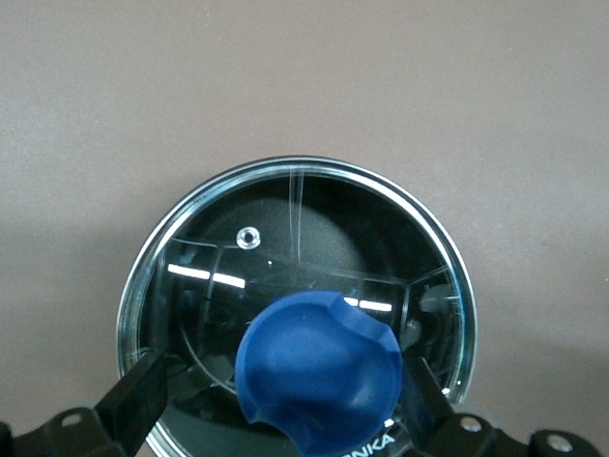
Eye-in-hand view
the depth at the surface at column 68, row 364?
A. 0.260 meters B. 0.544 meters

A

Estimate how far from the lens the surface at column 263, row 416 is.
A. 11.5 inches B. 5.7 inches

B

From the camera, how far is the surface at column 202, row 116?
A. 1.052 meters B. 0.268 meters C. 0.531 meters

B

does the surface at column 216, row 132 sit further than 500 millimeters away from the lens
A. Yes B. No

B

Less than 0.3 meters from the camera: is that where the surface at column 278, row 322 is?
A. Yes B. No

A

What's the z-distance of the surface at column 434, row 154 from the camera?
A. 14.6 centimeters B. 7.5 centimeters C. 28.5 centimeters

C

